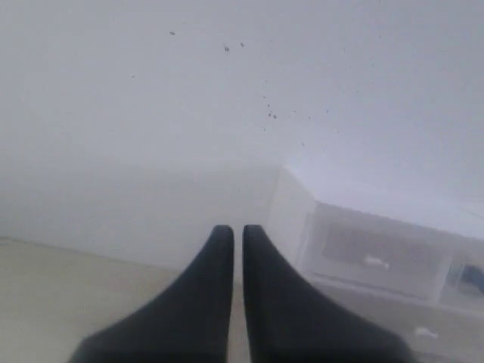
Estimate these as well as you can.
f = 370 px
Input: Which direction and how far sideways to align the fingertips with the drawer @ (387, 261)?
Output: right by 0.178 m
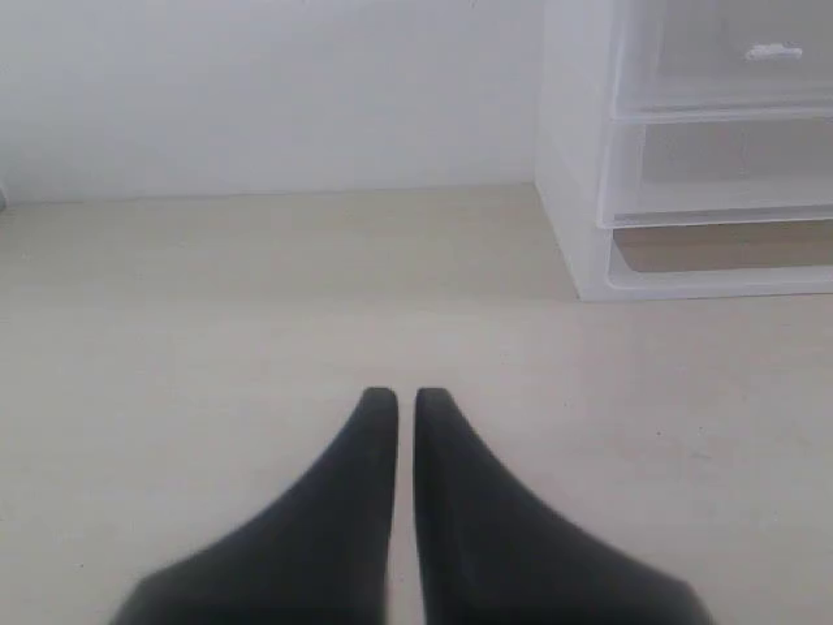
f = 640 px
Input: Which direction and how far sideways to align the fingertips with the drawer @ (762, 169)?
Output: right by 0.242 m
